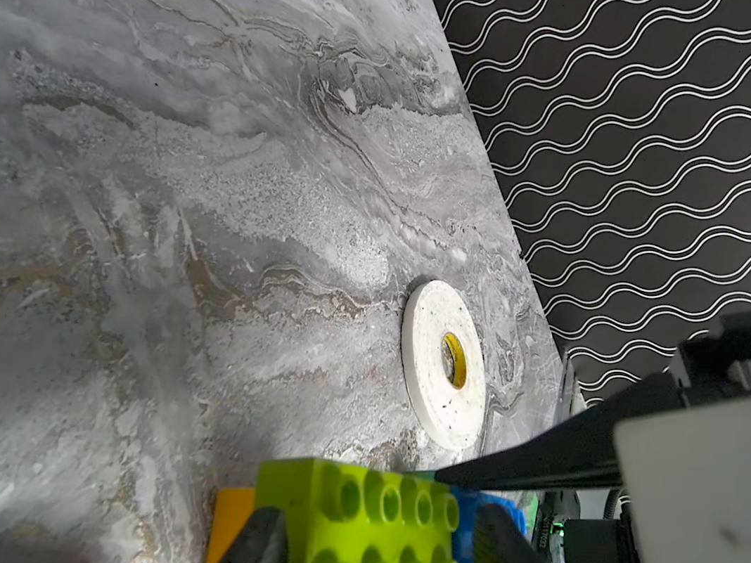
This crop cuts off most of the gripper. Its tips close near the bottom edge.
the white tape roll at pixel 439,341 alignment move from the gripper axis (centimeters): right by 4.2 and down by 12.1
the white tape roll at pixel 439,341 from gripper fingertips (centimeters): 26.8
